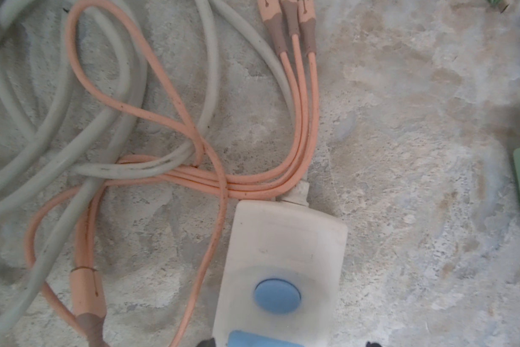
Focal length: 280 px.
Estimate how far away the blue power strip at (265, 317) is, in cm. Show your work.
Physical size: about 5.0 cm
Opposite edges: (216, 308), (329, 330)
Apparent size = sqrt((329 - 216)^2 + (330 - 308)^2) = 115 px
Distance = focal length * physical size / apparent size = 280 * 5.0 / 115 = 12.2 cm
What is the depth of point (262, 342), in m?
0.12
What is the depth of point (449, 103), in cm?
15.5
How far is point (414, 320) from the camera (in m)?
0.15
